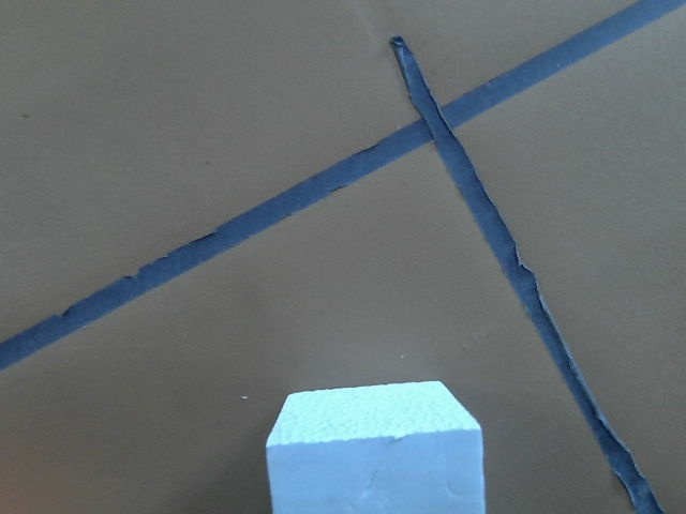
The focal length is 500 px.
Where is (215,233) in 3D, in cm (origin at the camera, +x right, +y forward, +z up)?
(-5.0, 19.6, 1.0)

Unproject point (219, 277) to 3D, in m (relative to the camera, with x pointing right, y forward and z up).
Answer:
(-0.049, 0.196, -0.007)

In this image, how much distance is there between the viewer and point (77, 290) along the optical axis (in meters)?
0.196

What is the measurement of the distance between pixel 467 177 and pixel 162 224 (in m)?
0.122

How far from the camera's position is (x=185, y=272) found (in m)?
0.196

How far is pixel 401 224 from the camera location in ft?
0.643

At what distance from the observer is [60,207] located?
0.197m

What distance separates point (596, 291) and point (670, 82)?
0.089 m

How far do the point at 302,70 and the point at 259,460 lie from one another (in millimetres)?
155

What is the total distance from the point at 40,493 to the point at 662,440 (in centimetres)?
24.4

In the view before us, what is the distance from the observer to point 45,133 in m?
0.198

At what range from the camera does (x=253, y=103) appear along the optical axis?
0.198 m

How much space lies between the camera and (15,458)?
19.4 centimetres

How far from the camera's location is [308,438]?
137 millimetres

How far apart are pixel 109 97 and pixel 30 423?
133 mm

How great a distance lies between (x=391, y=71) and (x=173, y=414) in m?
0.161

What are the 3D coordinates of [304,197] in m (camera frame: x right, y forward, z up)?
(-0.015, 0.196, 0.024)

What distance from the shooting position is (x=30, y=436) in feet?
0.638
